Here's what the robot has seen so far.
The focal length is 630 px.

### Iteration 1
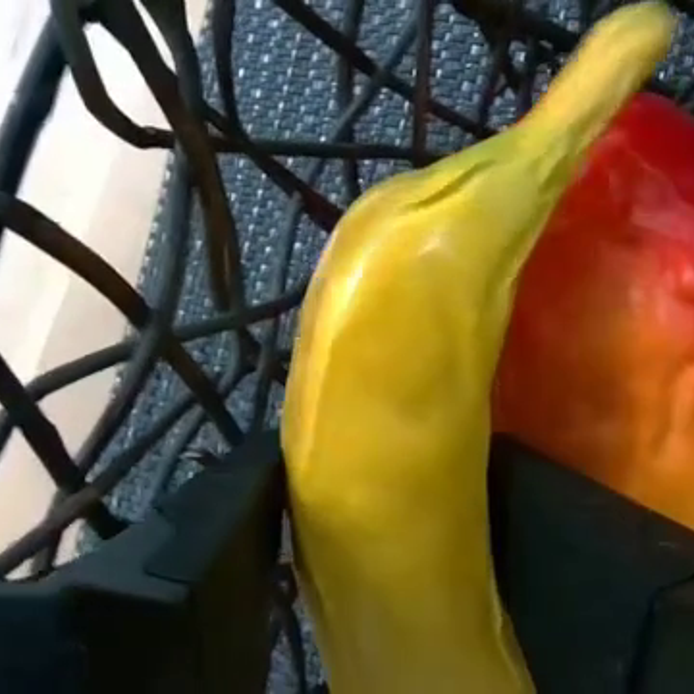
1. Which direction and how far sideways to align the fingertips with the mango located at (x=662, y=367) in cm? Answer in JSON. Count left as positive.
{"left_cm": -3.8}

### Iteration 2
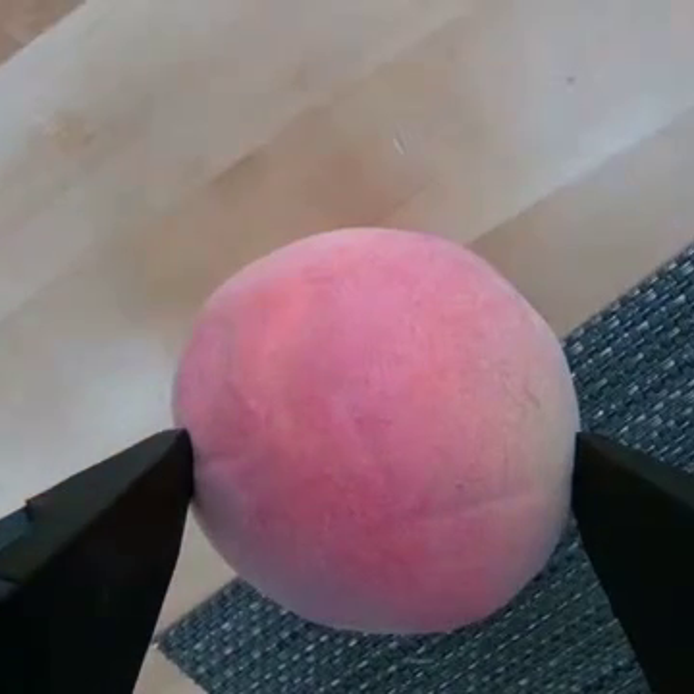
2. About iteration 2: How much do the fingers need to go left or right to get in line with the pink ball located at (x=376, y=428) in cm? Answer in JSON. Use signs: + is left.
{"left_cm": 0.4}
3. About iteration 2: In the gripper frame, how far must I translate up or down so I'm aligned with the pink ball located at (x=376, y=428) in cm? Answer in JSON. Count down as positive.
{"down_cm": -1.2}
